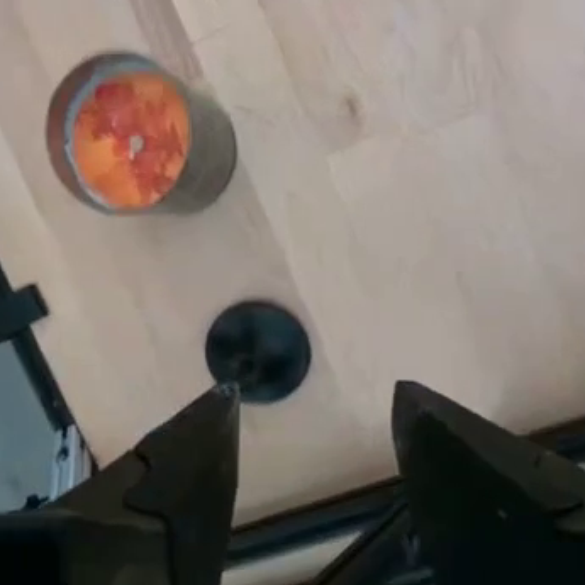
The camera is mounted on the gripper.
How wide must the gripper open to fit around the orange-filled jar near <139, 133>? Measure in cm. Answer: Best guess: 7.4 centimetres.
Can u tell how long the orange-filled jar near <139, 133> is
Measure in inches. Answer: around 4.1 inches
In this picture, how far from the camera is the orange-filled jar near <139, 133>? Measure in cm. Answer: It's roughly 26.7 centimetres from the lens.
